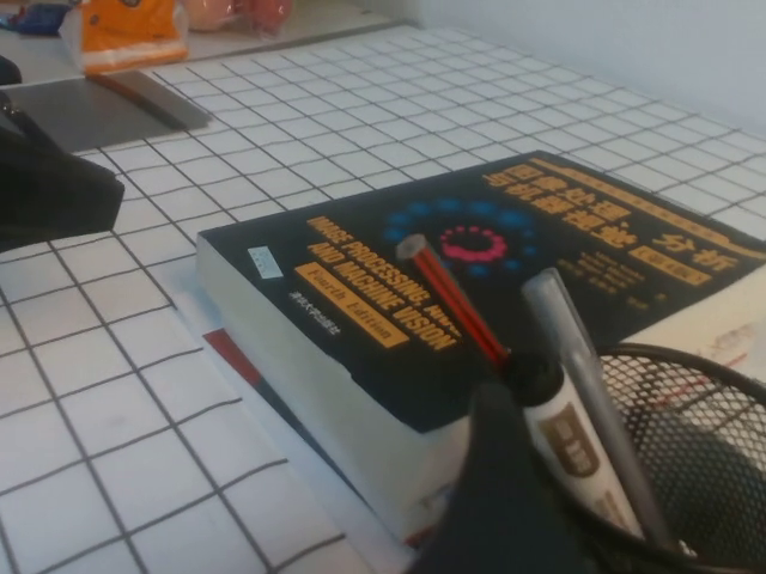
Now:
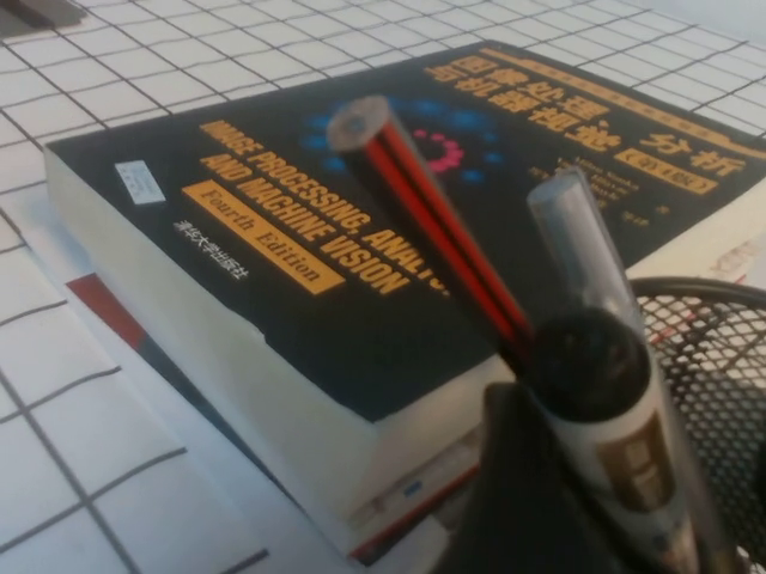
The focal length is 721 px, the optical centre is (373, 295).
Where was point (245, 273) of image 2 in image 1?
[339, 330]
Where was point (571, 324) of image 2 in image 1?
[524, 360]
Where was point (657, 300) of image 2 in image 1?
[619, 358]
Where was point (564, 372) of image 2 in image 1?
[518, 385]
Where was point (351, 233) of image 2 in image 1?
[415, 305]
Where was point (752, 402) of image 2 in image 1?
[691, 436]
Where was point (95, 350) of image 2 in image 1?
[223, 385]
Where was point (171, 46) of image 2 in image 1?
[280, 147]
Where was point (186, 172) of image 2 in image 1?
[297, 256]
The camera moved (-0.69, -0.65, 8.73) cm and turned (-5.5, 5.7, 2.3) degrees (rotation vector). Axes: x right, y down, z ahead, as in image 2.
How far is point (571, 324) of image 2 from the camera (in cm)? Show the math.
Same point in image 1: (524, 360)
Lens distortion: small
Corrected for the turn = (524, 360) rotated by (5.5, -5.7, -2.3) degrees = (451, 286)
Disparity in x = 451 - 571 = -120 px
Pixels from centre = 451 - 373 = 78 px
Depth = (focal length · move right - pixels from centre · move ahead) / disparity = (721 · (-0.69) - 78 · 8.73) / (-120) = (-497.49 - 680.94) / (-120) = -1178.43 / (-120) = 9.8 cm
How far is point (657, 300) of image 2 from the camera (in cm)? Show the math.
Same point in image 1: (619, 358)
Lens distortion: small
Corrected for the turn = (619, 358) rotated by (5.5, -5.7, -2.3) degrees = (542, 280)
Disparity in x = 542 - 657 = -115 px
Pixels from centre = 542 - 373 = 169 px
Depth = (focal length · move right - pixels from centre · move ahead) / disparity = (721 · (-0.69) - 169 · 8.73) / (-115) = (-497.49 - 1475.37) / (-115) = -1972.86 / (-115) = 17.2 cm
